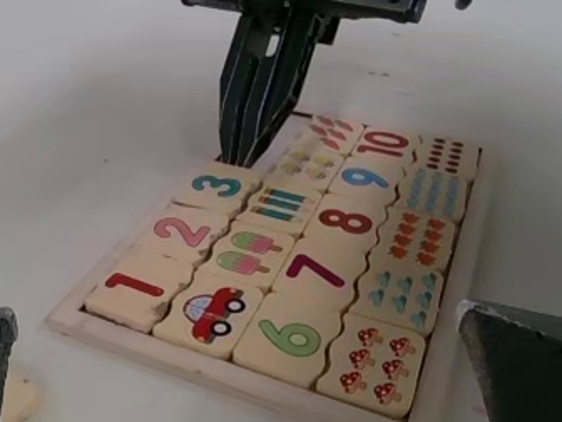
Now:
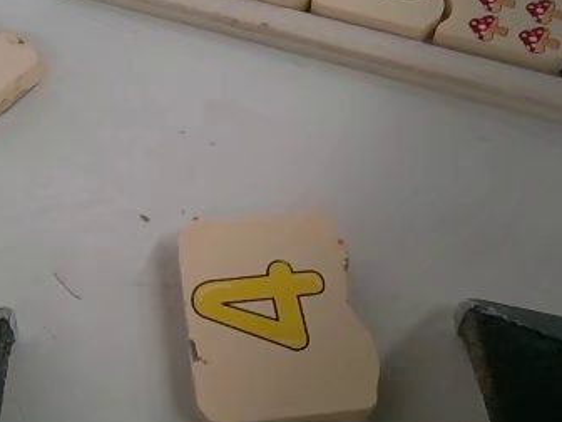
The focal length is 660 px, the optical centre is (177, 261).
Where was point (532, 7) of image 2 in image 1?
[386, 365]
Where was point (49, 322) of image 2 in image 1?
out of view
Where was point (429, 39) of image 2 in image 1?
[312, 388]
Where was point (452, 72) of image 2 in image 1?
[325, 417]
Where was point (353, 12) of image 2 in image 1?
[260, 366]
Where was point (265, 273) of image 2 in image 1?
out of view
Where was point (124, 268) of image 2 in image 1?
out of view
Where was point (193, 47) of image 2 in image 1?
[147, 386]
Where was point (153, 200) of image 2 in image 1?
out of view
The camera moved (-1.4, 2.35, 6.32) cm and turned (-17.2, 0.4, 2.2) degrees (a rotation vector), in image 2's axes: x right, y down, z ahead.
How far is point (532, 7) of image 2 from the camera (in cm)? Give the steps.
Same point in image 1: (386, 365)
Lens distortion: too large to triangulate
Depth by eye ≈ 14.3 cm
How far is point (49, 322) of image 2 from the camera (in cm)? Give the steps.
Same point in image 1: out of view, so can't triangulate
Depth by eye ≈ 10.6 cm
